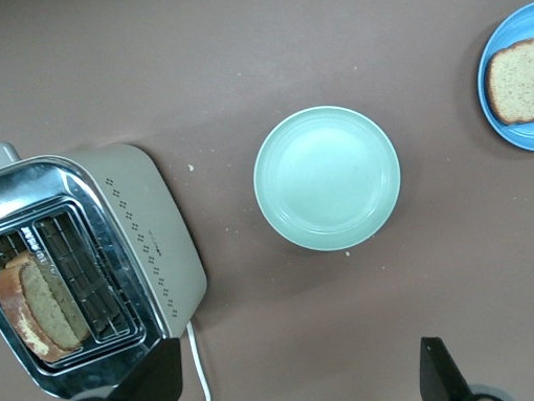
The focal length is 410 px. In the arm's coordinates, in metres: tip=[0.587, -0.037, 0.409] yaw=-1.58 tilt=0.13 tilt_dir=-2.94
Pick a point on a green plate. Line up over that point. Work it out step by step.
Green plate: pixel (327, 179)
Going straight down, the gripper lands at: (312, 174)
Gap right in the picture ≈ 0.021 m
Gap up in the picture ≈ -0.008 m
Picture right, in the arm's axes = (cos(yaw), sin(yaw)) = (cos(-1.58), sin(-1.58)) = (-0.009, -1.000)
Picture up, in the arm's axes = (-sin(yaw), cos(yaw)) = (1.000, -0.009)
Move = gap right × picture right + gap up × picture up = 0.021 × (-0.009, -1.000) + (-0.008) × (1.000, -0.009) = (-0.008, -0.021) m
Goal = tip + move = (0.587, -0.037) + (-0.008, -0.021) = (0.579, -0.058) m
Distance to move = √((-0.008)² + (-0.021)²) = 0.022 m
Lined up already (within 0.02 m)? 0.022 ≥ 0.02, so no
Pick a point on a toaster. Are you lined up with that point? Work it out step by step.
Toaster: pixel (90, 263)
Going straight down, the gripper lands at: (312, 174)
Gap right in the picture ≈ -0.237 m
Gap up in the picture ≈ -0.065 m
Picture right, in the arm's axes = (cos(yaw), sin(yaw)) = (cos(-1.58), sin(-1.58)) = (-0.009, -1.000)
Picture up, in the arm's axes = (-sin(yaw), cos(yaw)) = (1.000, -0.009)
Move = gap right × picture right + gap up × picture up = -0.237 × (-0.009, -1.000) + (-0.065) × (1.000, -0.009) = (-0.063, 0.238) m
Goal = tip + move = (0.587, -0.037) + (-0.063, 0.238) = (0.524, 0.201) m
Distance to move = √((-0.063)² + 0.238²) = 0.246 m
Lined up (within 0.02 m)? 0.246 ≥ 0.02, so no
